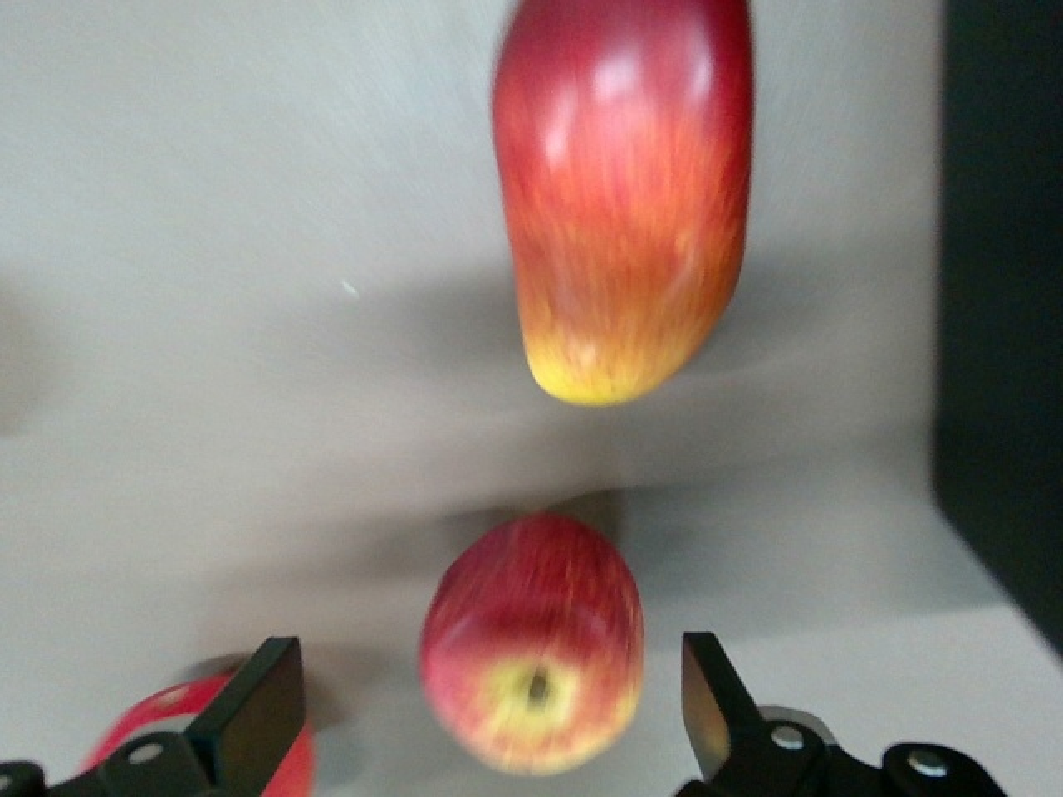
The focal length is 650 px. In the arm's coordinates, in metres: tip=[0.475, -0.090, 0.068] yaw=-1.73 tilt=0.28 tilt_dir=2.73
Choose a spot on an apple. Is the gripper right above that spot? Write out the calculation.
Apple: pixel (533, 643)
Spot straight below the gripper: (501, 622)
Offset right in the image: about 0.009 m
Offset up in the image: about -0.005 m
Image right, in the arm's axes = (cos(yaw), sin(yaw)) = (cos(-1.73), sin(-1.73)) = (-0.159, -0.987)
Image up, in the arm's axes = (-sin(yaw), cos(yaw)) = (0.987, -0.159)
Move = offset right * image right + offset up * image up = 0.009 * (-0.159, -0.987) + (-0.005) * (0.987, -0.159) = (-0.006, -0.008) m
Target = tip + move = (0.475, -0.090) + (-0.006, -0.008) = (0.469, -0.098) m
Distance to move = sqrt((-0.006)^2 + (-0.008)^2) = 0.010 m
Lined up (within 0.02 m)? 0.010 < 0.02, so yes
